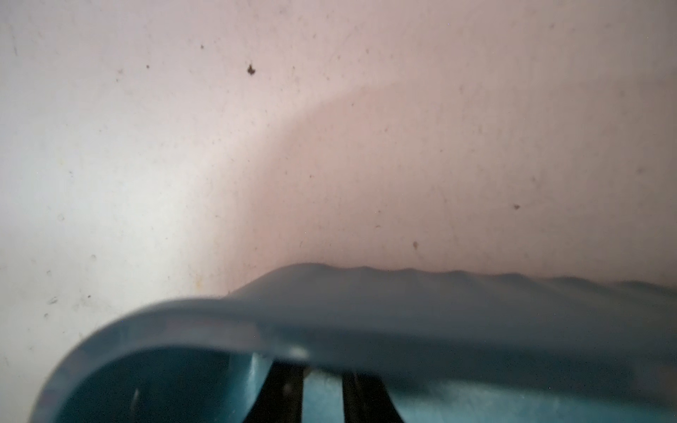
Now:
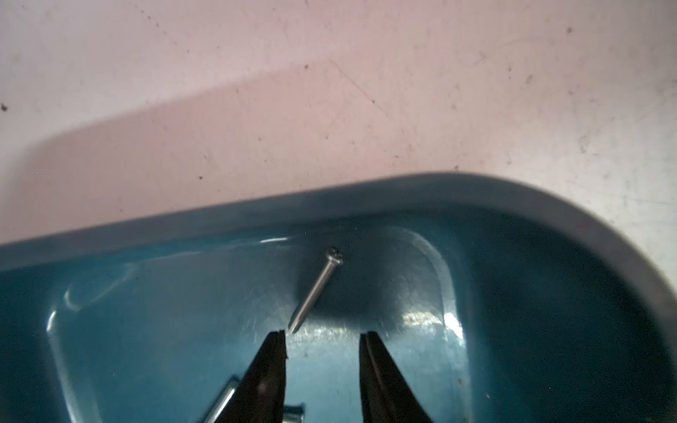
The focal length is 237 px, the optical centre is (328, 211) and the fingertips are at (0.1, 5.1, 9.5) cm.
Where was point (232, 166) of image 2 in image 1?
[576, 200]
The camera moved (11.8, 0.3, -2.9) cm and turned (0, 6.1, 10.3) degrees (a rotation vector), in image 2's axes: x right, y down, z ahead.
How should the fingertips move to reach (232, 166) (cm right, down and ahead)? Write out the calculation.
Same point in image 1: (576, 200)
Lens distortion: small
Corrected for the turn = (576, 200) rotated by (0, -6.1, -10.3) degrees = (523, 163)
Parallax in x = 523 - 232 = 291 px
Pixels from centre = 523 - 328 = 195 px
Depth = (focal length * move right - pixels from centre * move ahead) / parallax = (237 * 11.8 - 195 * (-2.9)) / 291 = (2796.6 - (-565.5)) / 291 = 3362.1 / 291 = 11.6 cm
Right of the camera = (x - centre x) * depth / focal length = (232 - 328) * 11.6 / 237 = -4.7 cm
Down from the camera = (y - centre y) * depth / focal length = (166 - 211) * 11.6 / 237 = -2.2 cm
From the fingertips = (right, down, depth) - fingertips = (-4.7, -2.2, 11.6) - (0.1, 5.1, 9.5) = (-4.8, -7.3, 2.1) cm
Would closing now pinch that exact spot? no
